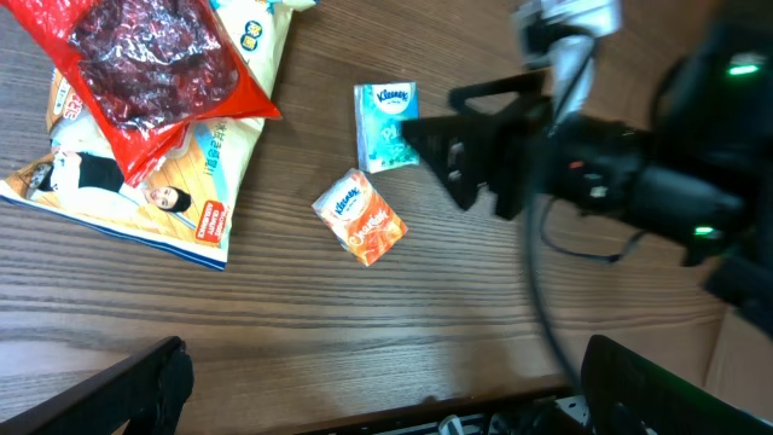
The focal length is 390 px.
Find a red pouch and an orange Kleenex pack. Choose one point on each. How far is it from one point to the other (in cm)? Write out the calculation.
Red pouch: pixel (143, 54), depth ≈ 22.2 cm
Orange Kleenex pack: pixel (353, 209), depth ≈ 33.0 cm
Offset in the image plane ≈ 14.0 cm
Depth offset = 33.0 - 22.2 = 10.8 cm
Straight-line distance = √(offset in the image plane² + depth offset²) = √(14.0² + 10.8²) = 17.7 cm
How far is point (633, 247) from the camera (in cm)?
58.3
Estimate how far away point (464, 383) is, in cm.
47.0
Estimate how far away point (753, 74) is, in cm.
16.0
